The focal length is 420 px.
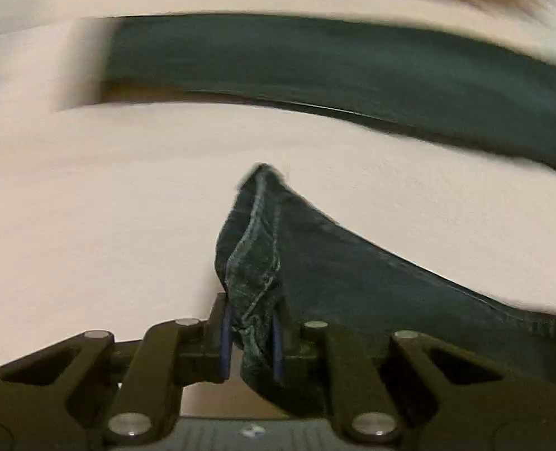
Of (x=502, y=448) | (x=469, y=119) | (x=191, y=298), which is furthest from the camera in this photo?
(x=469, y=119)

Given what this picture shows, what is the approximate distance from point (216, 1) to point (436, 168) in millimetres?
413

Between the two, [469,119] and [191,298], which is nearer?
[191,298]

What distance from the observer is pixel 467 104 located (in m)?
0.510

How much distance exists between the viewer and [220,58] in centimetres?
50.7

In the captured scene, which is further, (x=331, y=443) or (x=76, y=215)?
(x=76, y=215)

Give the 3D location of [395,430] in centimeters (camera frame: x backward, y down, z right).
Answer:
(-6.2, 3.4, 2.0)

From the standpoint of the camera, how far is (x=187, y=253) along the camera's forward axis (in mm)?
378

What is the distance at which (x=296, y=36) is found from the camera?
0.535 meters

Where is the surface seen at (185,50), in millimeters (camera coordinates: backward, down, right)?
(-510, -233, -121)

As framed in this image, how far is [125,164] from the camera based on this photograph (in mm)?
427

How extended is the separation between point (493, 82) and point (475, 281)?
0.331 m

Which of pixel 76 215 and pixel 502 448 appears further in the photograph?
pixel 76 215

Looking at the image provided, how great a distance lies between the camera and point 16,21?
1.822 feet

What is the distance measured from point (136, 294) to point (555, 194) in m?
0.504

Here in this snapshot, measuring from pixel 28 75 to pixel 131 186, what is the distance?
0.281 meters

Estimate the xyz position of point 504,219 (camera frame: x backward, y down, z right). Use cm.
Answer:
(-42.7, -0.6, 25.9)

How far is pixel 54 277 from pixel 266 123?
282 mm

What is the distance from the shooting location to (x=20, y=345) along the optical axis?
1.021 ft

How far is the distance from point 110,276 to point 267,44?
36.0 centimetres

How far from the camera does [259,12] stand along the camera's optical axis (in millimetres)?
559

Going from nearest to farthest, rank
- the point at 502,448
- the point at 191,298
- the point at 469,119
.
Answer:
the point at 502,448 → the point at 191,298 → the point at 469,119

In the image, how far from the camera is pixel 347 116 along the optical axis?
1.580 feet
